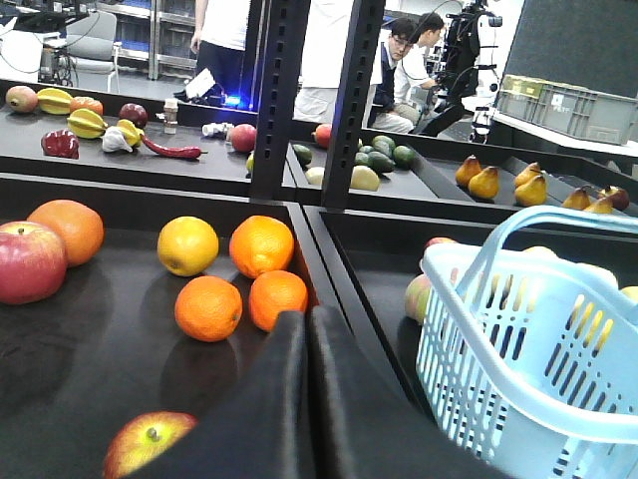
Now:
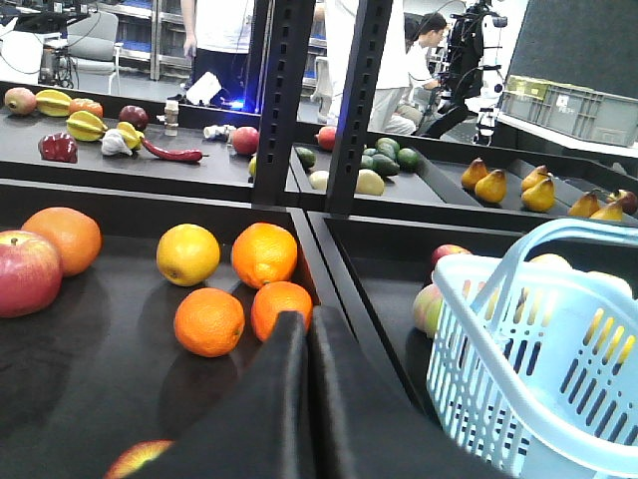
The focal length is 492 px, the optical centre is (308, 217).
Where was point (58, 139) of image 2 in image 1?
[60, 135]
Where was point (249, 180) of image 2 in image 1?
[247, 175]
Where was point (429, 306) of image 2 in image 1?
[419, 295]
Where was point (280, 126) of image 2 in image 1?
[277, 122]
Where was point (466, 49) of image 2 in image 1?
[462, 48]
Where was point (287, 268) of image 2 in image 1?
[284, 259]
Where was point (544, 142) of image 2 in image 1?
[540, 140]
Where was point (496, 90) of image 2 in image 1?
[492, 89]
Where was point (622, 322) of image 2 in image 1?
[601, 307]
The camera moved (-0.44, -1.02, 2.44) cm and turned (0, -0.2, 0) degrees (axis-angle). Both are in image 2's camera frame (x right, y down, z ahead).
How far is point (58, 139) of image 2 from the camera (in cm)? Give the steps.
Same point in image 1: (60, 135)
Lens distortion: small
Without the rotation = (60, 135) rotated by (0, 0.2, 0) degrees = (62, 135)
Disparity in x = 62 - 58 = 4 px, too small to triangulate
Depth by eye ~ 100.8 cm
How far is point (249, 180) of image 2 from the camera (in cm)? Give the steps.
Same point in image 1: (247, 175)
Lens distortion: small
Without the rotation = (247, 175) rotated by (0, 0.2, 0) degrees = (249, 175)
Disparity in y = 175 - 180 = -5 px, too small to triangulate
Depth by eye ~ 117.5 cm
